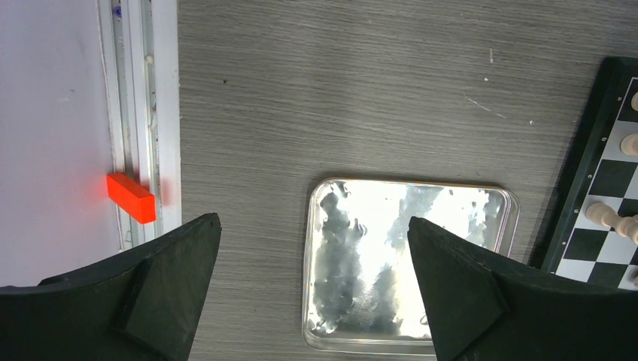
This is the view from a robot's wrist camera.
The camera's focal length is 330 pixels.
[request] Given that the tray @ (362, 310) won't move, must the orange block @ (132, 197) go left or right to reach it?
[reply] right
[request] Compared with the tray @ (362, 310), is the orange block @ (132, 197) down or up in the picture?
[reply] up
[request] Compared to the board @ (590, 255), is the tray @ (362, 310) more to the left or to the right in this photo?
[reply] left
[request] The tray @ (362, 310) remains still. In the picture, must the board @ (590, 255) travel down or up to get to it?
[reply] down
